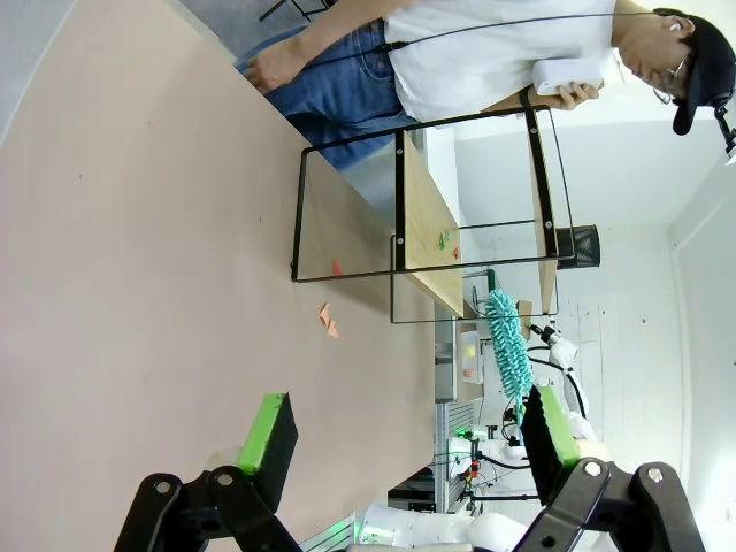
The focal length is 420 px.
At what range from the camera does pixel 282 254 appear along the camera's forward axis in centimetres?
53.7

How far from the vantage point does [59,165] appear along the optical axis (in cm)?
24.6

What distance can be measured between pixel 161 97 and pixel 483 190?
276.6cm

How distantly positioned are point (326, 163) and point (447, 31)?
0.334 meters

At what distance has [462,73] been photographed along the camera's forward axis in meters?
0.694

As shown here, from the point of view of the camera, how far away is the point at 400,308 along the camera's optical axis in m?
0.981

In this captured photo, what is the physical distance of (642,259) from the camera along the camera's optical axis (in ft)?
10.307

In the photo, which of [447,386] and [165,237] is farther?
[447,386]

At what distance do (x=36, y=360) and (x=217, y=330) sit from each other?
0.671 feet

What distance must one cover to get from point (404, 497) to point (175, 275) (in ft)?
6.974

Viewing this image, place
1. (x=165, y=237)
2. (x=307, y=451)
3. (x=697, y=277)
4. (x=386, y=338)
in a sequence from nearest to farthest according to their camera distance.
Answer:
(x=165, y=237) → (x=307, y=451) → (x=386, y=338) → (x=697, y=277)

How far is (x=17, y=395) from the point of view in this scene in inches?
7.95

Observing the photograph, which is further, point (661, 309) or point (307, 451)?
point (661, 309)

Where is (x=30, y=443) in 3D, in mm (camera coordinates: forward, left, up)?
(203, 234, -112)

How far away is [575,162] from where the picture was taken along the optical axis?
246.9cm

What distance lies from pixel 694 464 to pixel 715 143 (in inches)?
97.00

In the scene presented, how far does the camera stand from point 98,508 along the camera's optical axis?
243mm

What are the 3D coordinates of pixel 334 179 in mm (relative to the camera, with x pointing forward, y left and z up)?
(702, 59, 177)

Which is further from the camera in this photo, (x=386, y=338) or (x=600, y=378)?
(x=600, y=378)

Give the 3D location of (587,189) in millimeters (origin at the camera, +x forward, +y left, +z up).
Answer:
(2732, -1616, 688)

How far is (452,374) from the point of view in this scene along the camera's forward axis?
2.115m

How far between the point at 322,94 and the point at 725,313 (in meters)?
3.037

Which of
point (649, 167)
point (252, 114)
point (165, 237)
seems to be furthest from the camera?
point (649, 167)
